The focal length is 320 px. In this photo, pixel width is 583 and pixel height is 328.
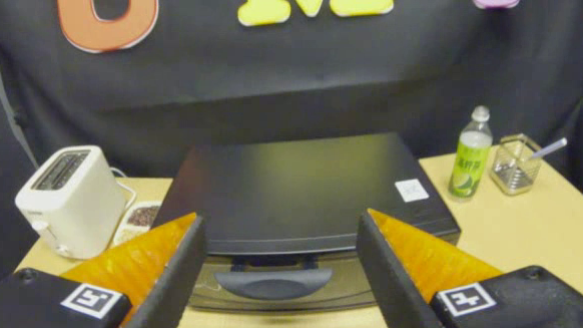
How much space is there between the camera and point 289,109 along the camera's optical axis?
74.1cm

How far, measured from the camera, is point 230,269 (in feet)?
0.951

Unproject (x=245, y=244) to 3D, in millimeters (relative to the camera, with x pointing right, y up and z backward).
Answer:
(-40, -86, -286)

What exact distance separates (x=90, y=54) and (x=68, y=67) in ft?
0.281

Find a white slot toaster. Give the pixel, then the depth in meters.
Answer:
(73, 201), 0.415 meters

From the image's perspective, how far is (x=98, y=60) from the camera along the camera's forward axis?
0.654 m

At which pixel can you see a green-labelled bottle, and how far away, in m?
(470, 155), 0.490 m

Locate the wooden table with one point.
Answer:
(567, 238)

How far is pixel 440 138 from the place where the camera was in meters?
0.811

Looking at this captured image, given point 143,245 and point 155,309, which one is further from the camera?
point 143,245

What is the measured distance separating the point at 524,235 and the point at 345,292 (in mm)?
341

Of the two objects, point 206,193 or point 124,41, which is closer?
point 206,193

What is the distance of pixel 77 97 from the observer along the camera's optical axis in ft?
2.293

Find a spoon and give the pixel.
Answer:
(550, 148)

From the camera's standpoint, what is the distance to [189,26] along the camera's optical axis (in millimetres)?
633

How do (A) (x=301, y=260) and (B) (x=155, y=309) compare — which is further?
(A) (x=301, y=260)

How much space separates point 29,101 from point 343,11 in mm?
921

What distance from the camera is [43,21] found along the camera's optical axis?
582mm

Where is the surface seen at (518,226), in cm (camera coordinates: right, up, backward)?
(39.4, -15.6, -45.8)

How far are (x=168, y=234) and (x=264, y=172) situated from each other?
249 mm

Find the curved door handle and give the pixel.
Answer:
(272,280)

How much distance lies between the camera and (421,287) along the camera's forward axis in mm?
93
